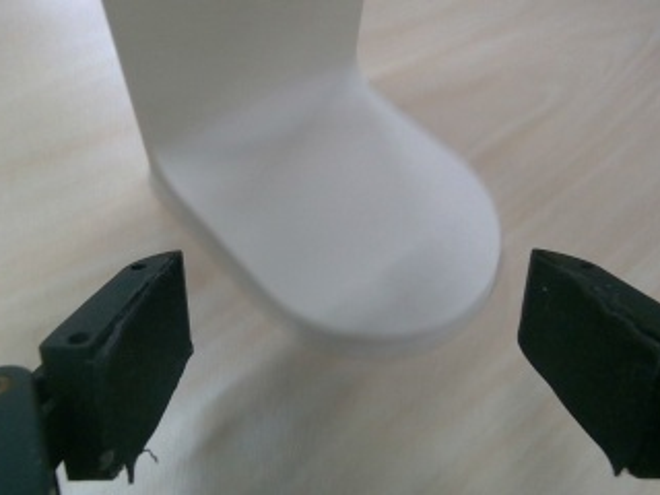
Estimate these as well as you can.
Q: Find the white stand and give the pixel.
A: (328, 225)
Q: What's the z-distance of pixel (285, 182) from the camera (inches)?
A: 7.1 inches
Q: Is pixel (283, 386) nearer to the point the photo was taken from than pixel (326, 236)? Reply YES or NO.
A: YES
